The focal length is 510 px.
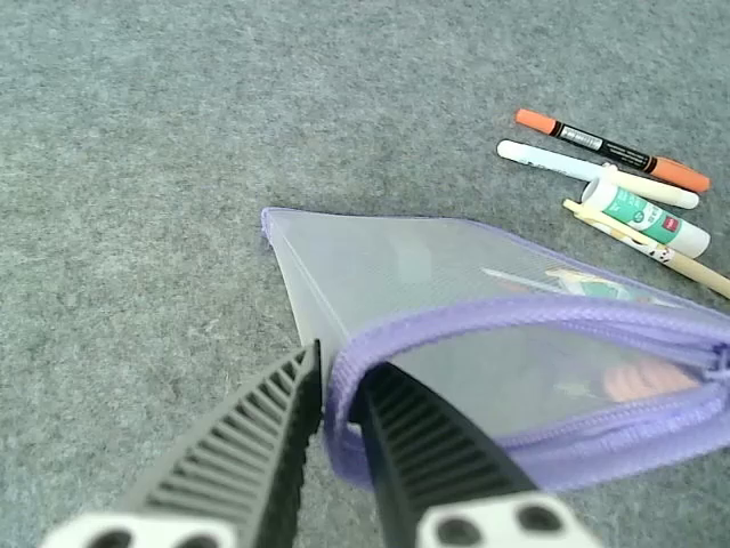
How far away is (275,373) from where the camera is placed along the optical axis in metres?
0.118

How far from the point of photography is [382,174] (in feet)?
1.075

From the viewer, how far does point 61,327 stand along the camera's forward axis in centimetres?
27.5

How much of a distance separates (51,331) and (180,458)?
22.7cm

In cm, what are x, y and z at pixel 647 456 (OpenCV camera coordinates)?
(8.2, 5.3, 14.9)

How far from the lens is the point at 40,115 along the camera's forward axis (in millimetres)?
304

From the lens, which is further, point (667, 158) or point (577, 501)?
point (667, 158)

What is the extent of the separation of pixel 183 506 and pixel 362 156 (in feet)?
0.898

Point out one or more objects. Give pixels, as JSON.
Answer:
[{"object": "purple see-through pouch", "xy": [456, 297]}]

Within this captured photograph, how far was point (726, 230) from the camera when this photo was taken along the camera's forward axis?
1.171 feet

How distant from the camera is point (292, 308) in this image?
29.1 centimetres

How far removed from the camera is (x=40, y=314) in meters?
0.276

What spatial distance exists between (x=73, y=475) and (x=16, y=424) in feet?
0.129

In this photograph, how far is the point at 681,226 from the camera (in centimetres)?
33.4

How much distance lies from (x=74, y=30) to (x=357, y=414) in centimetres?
32.6

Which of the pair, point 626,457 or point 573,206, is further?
point 573,206

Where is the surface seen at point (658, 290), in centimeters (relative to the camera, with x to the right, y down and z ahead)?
(19.1, 1.1, 33.5)

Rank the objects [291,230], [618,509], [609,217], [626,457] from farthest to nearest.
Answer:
[609,217] > [618,509] > [291,230] > [626,457]
